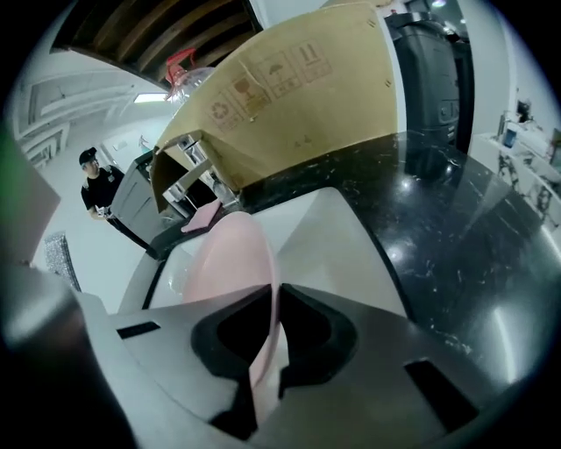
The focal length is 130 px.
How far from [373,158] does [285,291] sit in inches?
10.10

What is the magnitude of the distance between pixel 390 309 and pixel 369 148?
282mm

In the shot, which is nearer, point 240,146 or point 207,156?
point 207,156

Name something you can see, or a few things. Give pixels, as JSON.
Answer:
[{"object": "cardboard box", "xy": [297, 96]}]

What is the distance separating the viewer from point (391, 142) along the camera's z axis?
21.0 cm

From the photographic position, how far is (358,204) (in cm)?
15.2

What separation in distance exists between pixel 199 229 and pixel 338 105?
396mm

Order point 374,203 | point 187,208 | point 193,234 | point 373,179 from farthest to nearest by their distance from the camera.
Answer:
point 187,208 → point 193,234 → point 373,179 → point 374,203

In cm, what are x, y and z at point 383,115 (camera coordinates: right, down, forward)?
(22.1, -23.1, 19.8)

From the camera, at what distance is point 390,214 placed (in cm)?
12.3

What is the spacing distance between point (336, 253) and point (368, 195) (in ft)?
0.303

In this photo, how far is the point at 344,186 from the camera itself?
7.26 inches

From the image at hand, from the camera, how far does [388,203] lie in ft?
0.433

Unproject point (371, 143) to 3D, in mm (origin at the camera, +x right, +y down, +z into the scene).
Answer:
(197, -173, 235)

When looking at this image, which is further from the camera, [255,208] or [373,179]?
[255,208]

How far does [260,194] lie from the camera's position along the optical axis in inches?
10.67

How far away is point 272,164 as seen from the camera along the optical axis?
0.291m

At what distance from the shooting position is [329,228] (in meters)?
0.152
